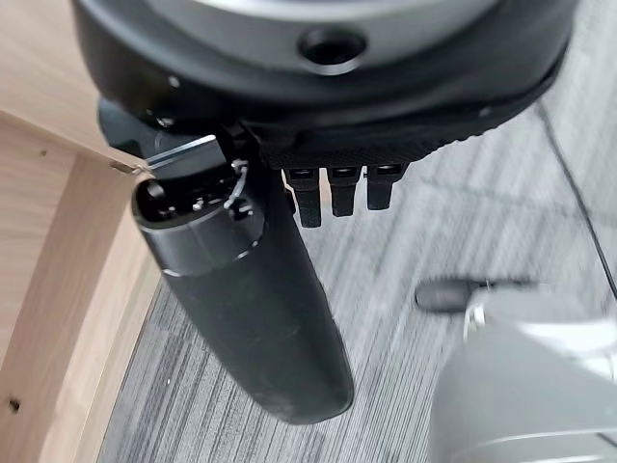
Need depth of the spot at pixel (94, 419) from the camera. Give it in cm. 63.7 centimeters from the camera.
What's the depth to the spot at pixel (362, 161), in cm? Roughly 7.1 centimeters from the viewpoint.
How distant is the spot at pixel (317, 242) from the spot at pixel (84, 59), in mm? Looks like 559 millimeters.
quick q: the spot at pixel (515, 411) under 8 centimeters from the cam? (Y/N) N
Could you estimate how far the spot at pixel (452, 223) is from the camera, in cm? Depth: 53.4 centimeters.
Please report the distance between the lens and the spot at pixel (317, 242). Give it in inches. 23.8 inches or so.
